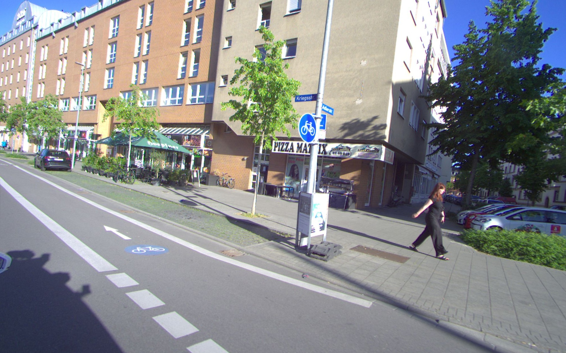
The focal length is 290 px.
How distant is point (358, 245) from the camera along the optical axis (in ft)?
24.6

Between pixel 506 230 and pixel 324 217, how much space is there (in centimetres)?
878

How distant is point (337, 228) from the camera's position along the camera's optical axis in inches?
389

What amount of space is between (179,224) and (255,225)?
221 cm

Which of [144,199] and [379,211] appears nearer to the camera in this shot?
[144,199]

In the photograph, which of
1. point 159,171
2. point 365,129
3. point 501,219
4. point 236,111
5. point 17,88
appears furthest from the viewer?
point 17,88

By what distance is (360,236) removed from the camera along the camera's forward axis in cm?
873

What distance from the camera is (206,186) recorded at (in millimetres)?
21800

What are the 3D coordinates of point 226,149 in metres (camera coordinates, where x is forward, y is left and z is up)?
(22.86, 4.56, 2.63)

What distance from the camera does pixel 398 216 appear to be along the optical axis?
16.2 metres

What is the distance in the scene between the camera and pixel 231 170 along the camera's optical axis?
2248cm

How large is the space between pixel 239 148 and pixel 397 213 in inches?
472

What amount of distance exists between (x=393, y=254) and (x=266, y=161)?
17.0 m

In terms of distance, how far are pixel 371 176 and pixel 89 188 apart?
1628cm

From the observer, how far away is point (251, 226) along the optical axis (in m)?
9.05

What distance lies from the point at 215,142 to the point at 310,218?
1891 centimetres

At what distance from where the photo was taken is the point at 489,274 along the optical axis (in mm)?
6046

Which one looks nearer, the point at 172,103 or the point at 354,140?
the point at 354,140

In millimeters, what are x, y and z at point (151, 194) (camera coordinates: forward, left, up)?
(14071, 6403, -477)

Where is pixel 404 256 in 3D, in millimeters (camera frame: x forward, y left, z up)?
(6878, -2840, -1639)

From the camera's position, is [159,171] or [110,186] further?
[159,171]

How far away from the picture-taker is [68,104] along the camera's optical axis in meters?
39.5

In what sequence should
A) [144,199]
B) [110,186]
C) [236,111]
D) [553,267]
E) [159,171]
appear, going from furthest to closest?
[159,171], [110,186], [144,199], [236,111], [553,267]
